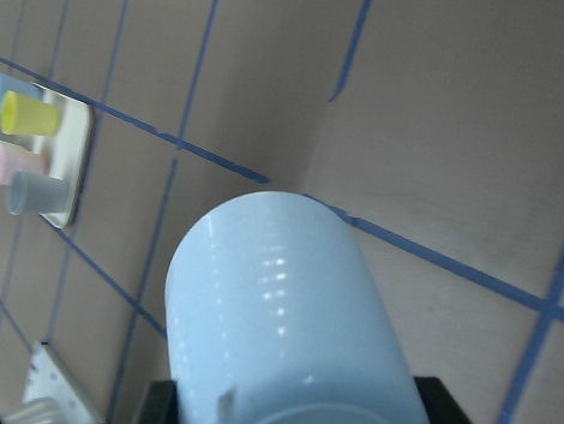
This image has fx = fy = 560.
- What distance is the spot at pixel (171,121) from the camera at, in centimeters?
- 75 centimeters
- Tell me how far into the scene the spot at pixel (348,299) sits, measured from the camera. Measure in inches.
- 6 inches
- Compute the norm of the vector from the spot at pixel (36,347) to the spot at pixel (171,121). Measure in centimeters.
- 52 centimeters
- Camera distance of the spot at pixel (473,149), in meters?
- 0.45 meters
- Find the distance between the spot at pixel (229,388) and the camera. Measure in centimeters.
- 12 centimeters
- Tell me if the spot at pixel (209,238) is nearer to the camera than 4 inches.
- nope
